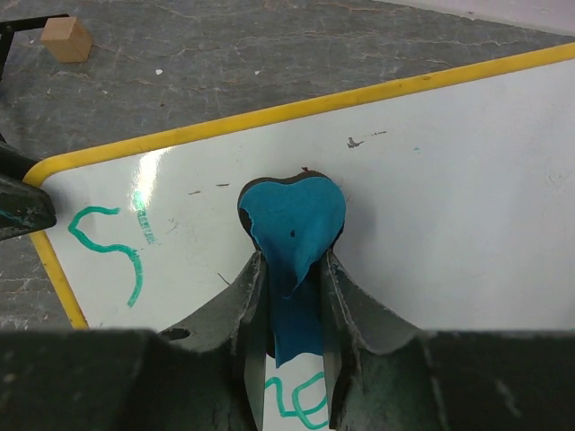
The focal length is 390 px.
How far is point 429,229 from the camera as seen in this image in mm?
163

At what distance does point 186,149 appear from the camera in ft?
0.48

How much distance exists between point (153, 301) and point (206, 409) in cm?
11.9

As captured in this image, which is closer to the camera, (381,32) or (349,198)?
(349,198)

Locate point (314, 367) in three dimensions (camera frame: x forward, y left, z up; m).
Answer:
(0.182, -0.013, -0.072)

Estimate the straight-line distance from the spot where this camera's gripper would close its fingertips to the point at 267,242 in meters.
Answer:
0.02

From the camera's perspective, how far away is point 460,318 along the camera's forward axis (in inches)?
6.76

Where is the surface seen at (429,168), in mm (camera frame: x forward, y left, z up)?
(156, -58, 19)

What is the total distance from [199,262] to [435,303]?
0.339 feet

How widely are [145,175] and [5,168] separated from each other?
52mm

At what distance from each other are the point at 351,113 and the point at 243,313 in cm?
9.2

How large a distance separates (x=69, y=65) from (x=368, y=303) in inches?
16.68

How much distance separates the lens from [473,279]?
0.560 ft

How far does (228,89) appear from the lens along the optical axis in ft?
1.19

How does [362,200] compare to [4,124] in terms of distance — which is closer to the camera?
[362,200]

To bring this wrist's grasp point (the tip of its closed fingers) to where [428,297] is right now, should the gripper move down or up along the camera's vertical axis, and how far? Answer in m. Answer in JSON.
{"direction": "down", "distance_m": 0.019}

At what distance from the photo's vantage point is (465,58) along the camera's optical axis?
1.145 feet

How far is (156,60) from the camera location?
387 mm

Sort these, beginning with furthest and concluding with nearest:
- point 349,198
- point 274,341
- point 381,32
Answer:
point 381,32 → point 349,198 → point 274,341

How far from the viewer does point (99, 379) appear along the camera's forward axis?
3.2 centimetres

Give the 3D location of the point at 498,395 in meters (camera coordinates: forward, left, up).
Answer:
(0.031, -0.017, -0.015)

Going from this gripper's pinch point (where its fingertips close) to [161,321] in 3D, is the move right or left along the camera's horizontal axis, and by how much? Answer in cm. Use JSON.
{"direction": "left", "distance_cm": 5.6}

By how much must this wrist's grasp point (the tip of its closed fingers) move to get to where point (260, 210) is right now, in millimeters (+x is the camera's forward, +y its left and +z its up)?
(-22, 12, 19)

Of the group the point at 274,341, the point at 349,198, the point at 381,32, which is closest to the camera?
the point at 274,341

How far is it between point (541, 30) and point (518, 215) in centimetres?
28.3

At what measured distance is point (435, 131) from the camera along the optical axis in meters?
0.15
